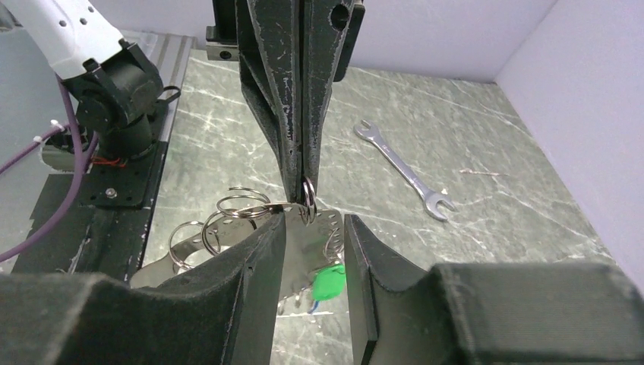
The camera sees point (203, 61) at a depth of 61.8 centimetres.
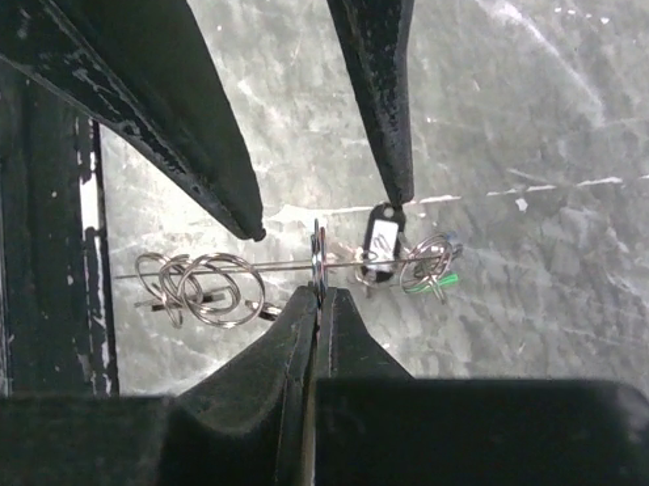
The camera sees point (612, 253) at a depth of 33.6 centimetres.
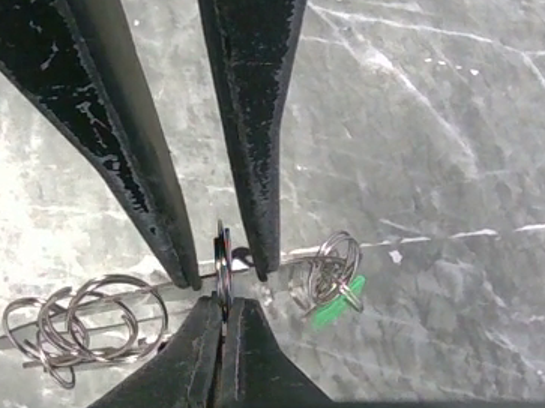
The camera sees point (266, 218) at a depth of 12.4 centimetres.
